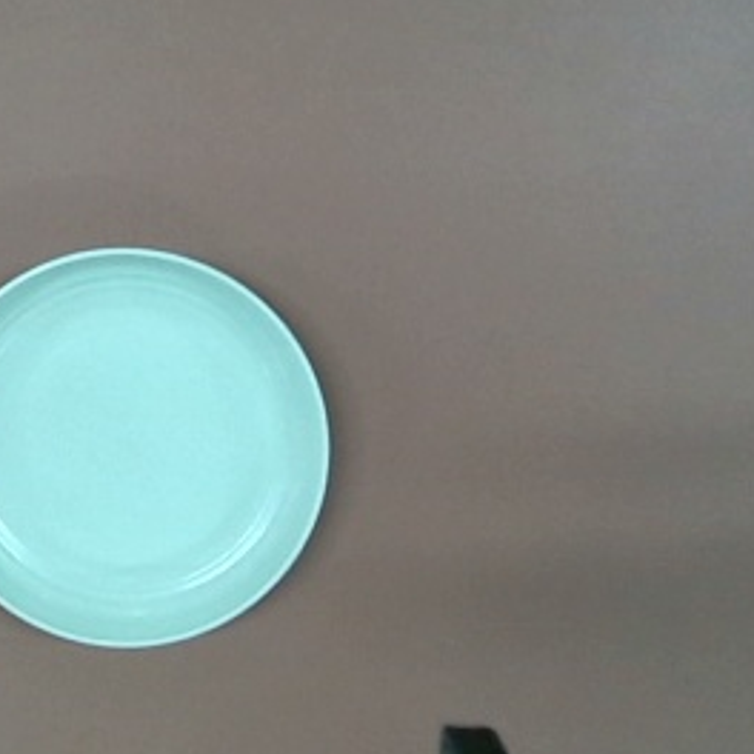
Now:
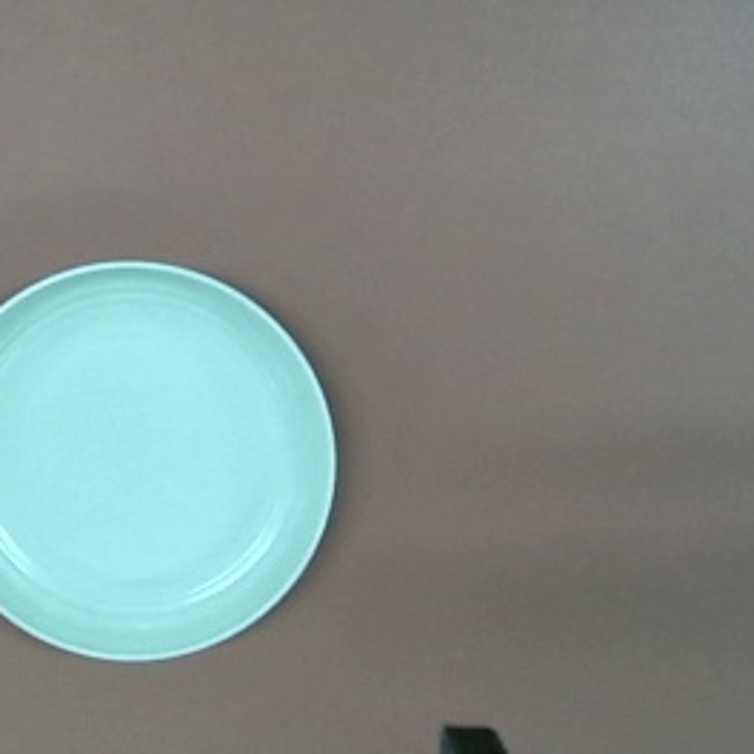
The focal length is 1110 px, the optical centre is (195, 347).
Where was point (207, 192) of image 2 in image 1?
[202, 180]
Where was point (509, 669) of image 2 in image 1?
[501, 657]
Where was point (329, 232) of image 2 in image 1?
[324, 220]
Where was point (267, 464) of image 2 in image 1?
[260, 451]
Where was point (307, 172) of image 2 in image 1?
[302, 160]
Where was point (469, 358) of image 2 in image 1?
[463, 346]
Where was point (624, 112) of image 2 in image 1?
[618, 102]
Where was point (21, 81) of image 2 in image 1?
[16, 67]
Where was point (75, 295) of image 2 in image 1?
[70, 282]
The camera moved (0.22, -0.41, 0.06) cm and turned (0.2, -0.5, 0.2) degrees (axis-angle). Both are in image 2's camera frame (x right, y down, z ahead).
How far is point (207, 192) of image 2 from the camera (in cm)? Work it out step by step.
In image 1: (202, 180)
Lens distortion: small
Without the rotation = (202, 180) rotated by (-0.2, 0.5, -0.2) degrees = (211, 184)
Shift in y = 184 - 192 = -8 px, too small to triangulate
Depth by eye: about 54.7 cm
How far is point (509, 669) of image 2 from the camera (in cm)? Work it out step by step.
In image 1: (501, 657)
Lens distortion: small
Without the rotation = (501, 657) rotated by (-0.2, 0.5, -0.2) degrees = (513, 661)
Shift in y = 661 - 669 = -8 px, too small to triangulate
Depth by eye: about 57.4 cm
